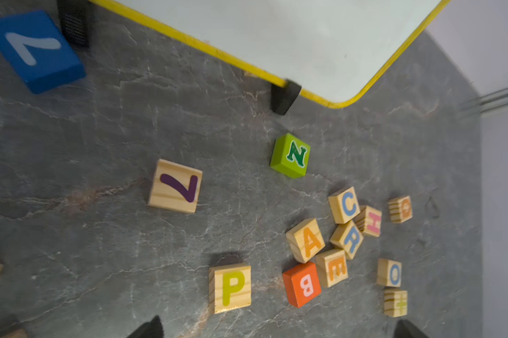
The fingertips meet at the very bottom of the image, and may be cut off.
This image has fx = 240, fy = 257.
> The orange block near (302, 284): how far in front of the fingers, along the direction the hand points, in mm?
97 mm
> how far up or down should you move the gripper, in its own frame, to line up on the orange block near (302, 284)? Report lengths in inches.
2.8 in down
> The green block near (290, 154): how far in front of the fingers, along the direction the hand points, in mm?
144 mm
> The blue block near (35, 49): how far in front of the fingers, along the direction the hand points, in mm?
86 mm
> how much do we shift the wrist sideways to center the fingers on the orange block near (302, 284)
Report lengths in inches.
1.2 in right
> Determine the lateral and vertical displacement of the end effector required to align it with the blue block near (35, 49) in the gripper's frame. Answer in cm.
12.7 cm left; 10.0 cm up
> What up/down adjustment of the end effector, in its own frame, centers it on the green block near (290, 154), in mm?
28 mm up
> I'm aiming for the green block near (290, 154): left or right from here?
Right
